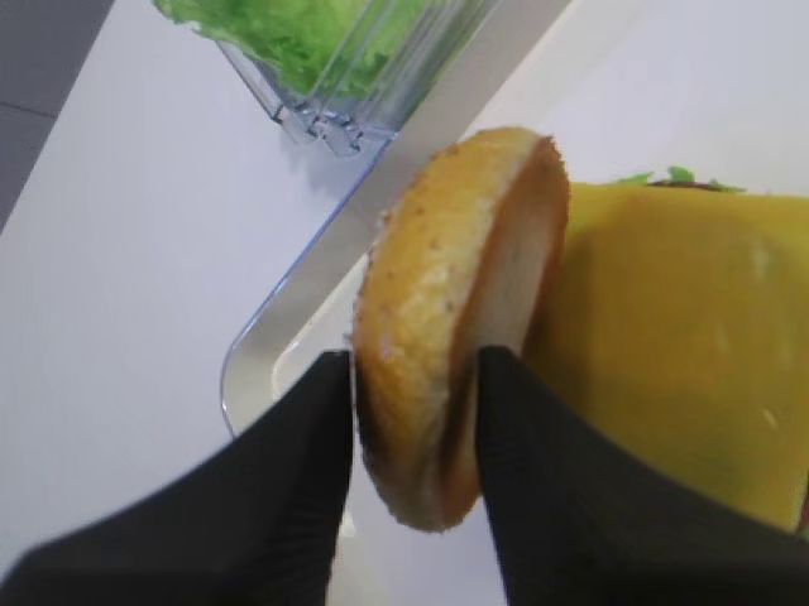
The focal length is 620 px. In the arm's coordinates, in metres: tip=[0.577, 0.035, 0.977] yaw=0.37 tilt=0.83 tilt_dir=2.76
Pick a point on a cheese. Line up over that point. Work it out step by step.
Cheese: pixel (670, 342)
Going straight down, the gripper lands at: (411, 416)
Gap right in the picture ≈ 0.032 m
Gap up in the picture ≈ 0.016 m
Picture right, in the arm's axes = (cos(yaw), sin(yaw)) = (cos(0.37), sin(0.37)) = (0.932, 0.362)
Picture up, in the arm's axes = (-sin(yaw), cos(yaw)) = (-0.362, 0.932)
Move = gap right * picture right + gap up * picture up = 0.032 * (0.932, 0.362) + 0.016 * (-0.362, 0.932) = (0.024, 0.026) m
Target = tip + move = (0.577, 0.035) + (0.024, 0.026) = (0.601, 0.061) m
Length of the move = sqrt(0.024^2 + 0.026^2) = 0.035 m
Lined up before the move (within 0.02 m)? 0.035 >= 0.02, so no
